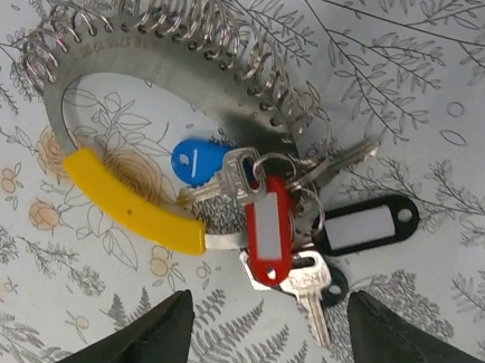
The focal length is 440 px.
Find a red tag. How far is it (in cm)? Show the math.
Pixel: (267, 215)
Edges: (267, 177), (271, 285)
Apparent size = √((271 − 267)² + (285 − 177)²) = 108 px
Actual size ≈ 4.9 cm
Distance from the camera = focal length × actual size ÷ apparent size = 440 × 4.9 ÷ 108 = 20.0 cm
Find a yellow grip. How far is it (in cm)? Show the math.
Pixel: (181, 233)
Edges: (65, 159), (204, 252)
Apparent size = √((204 − 65)² + (252 − 159)²) = 167 px
Actual size ≈ 8.1 cm
Distance from the camera = focal length × actual size ÷ apparent size = 440 × 8.1 ÷ 167 = 21.3 cm
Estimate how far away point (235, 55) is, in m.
0.192
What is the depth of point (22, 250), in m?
0.253
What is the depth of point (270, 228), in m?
0.194
